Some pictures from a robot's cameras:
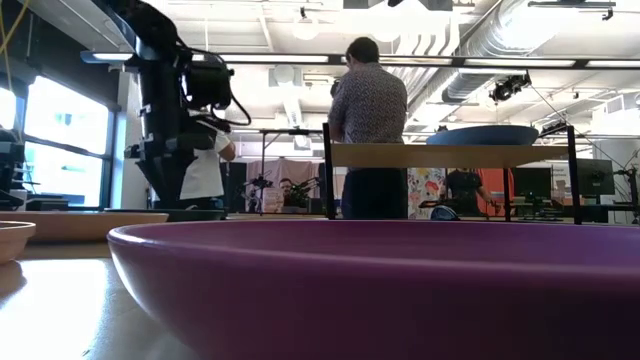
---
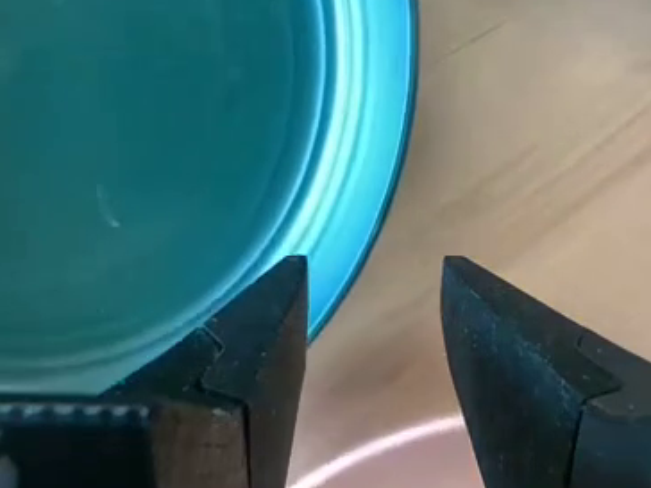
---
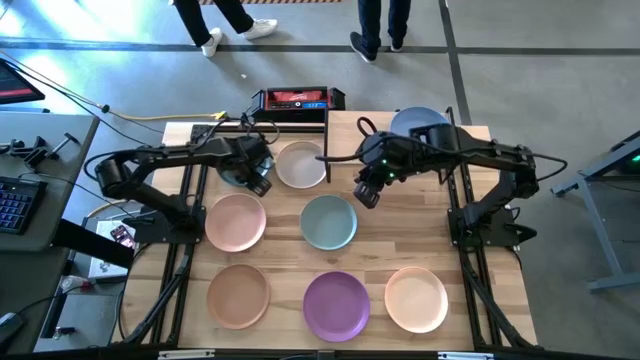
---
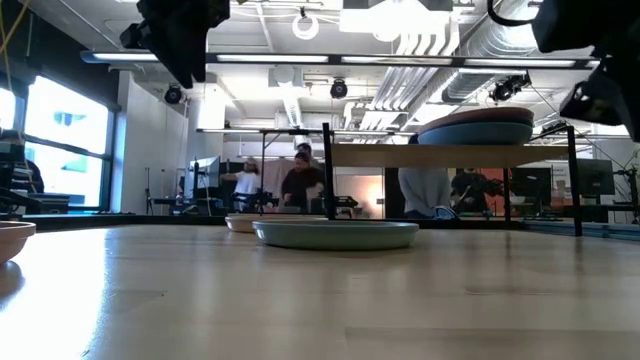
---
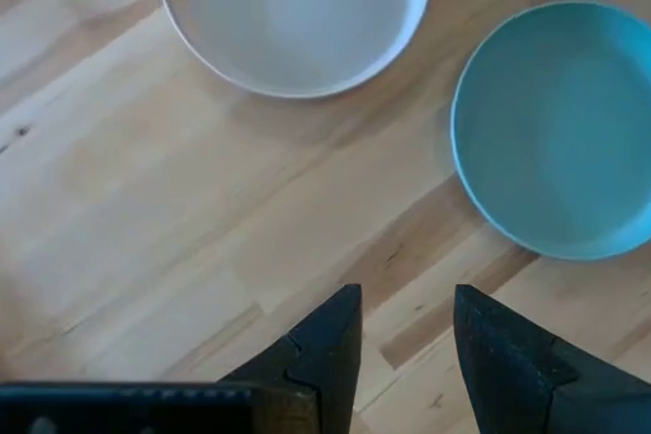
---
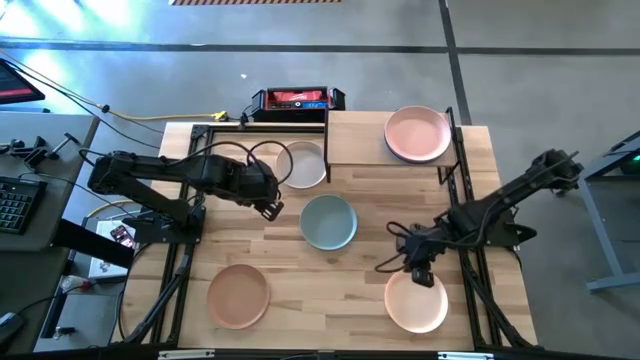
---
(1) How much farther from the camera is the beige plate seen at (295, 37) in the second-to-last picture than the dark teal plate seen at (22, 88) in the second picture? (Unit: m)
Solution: 0.154
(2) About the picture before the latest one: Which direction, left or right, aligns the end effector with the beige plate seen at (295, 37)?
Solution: left
